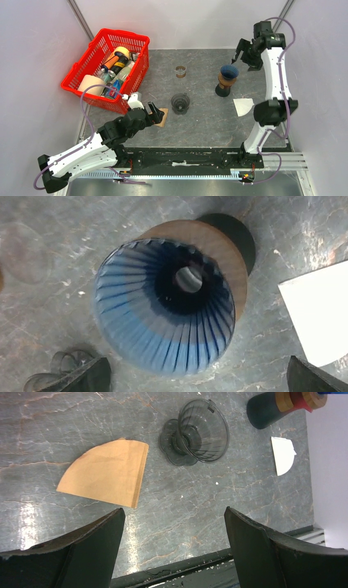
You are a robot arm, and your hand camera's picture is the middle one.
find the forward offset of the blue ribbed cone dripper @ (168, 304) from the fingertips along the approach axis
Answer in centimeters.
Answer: 9.2 cm
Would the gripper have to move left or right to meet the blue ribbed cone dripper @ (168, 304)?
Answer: left
